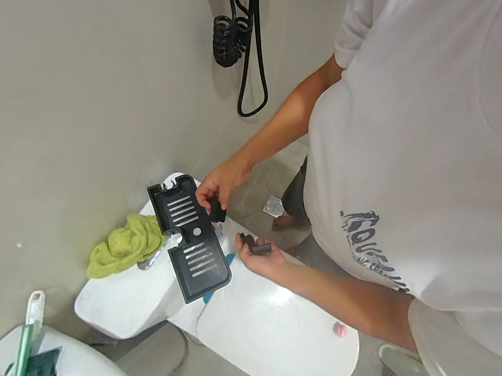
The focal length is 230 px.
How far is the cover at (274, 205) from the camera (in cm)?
135.2
